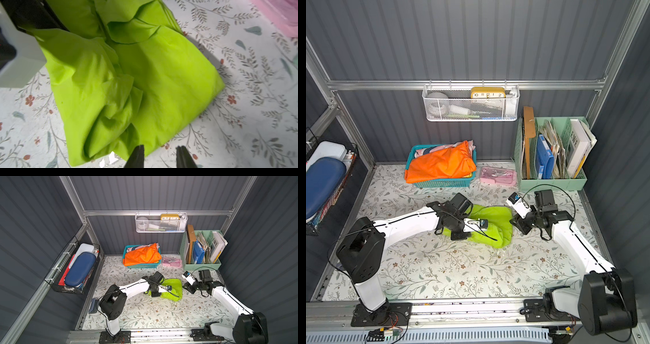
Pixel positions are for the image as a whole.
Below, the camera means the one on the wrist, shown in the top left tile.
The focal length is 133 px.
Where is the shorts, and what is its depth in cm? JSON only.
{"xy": [151, 74], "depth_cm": 23.2}
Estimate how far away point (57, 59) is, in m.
0.137
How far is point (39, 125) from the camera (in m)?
0.232
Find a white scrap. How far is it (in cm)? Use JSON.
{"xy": [111, 159], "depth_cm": 21.1}
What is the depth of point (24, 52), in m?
0.093
